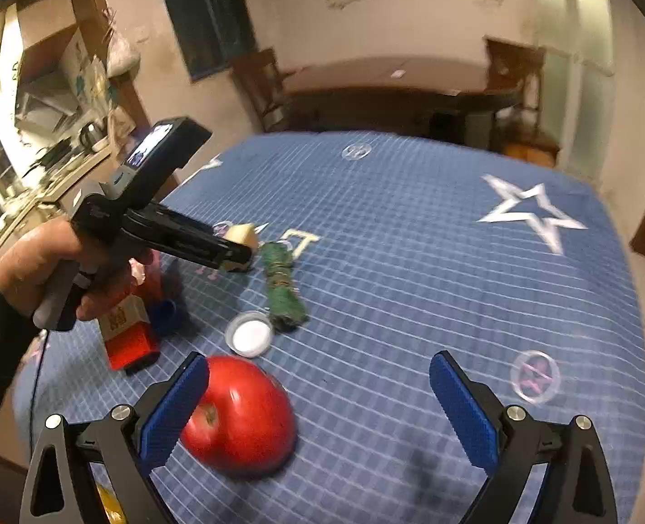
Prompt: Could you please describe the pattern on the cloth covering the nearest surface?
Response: It has a grid of thin, light lines with white star shapes and round motifs.

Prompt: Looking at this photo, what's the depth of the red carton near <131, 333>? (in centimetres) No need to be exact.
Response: 21 centimetres

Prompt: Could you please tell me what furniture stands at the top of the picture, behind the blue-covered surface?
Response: A dark wooden table with chairs

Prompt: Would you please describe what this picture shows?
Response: A hand holds a dark gripper device with a small screen over a blue-covered surface with several small objects on it, while another gripper's jaws appear in the foreground and a wooden table with chairs stands behind.

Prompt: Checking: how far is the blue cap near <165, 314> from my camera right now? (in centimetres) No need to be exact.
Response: 24 centimetres

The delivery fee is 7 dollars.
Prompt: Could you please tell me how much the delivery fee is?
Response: 7 dollars

